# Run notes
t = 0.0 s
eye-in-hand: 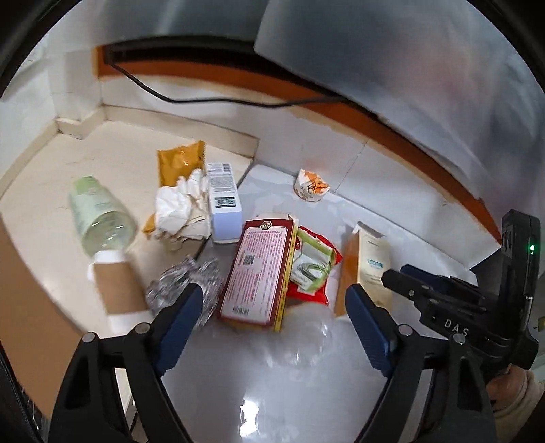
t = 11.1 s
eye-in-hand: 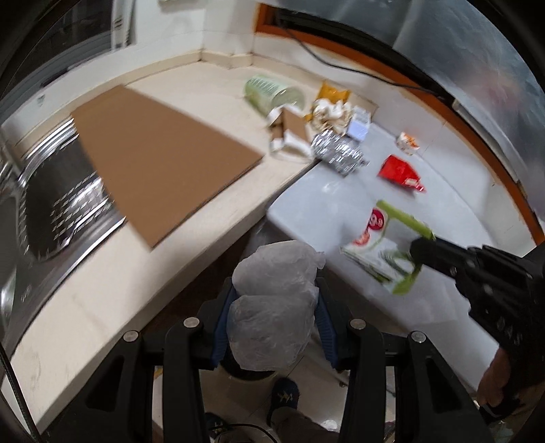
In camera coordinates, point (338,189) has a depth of 9.9 in.
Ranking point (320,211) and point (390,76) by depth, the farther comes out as point (390,76).
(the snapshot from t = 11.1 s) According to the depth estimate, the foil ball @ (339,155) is 9.6 in from the camera.
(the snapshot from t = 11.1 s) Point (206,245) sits 7.2 in from the camera.
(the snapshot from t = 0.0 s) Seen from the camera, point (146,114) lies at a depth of 12.3 in.
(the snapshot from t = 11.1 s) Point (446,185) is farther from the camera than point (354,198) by 3.8 in.
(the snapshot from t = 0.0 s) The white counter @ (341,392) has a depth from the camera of 6.9 in.
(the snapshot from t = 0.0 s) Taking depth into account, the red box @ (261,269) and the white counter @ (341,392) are 6.8 in apart.
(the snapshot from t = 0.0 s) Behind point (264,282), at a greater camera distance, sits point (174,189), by 1.4 in.
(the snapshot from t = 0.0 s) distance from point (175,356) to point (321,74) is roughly 8.0 in
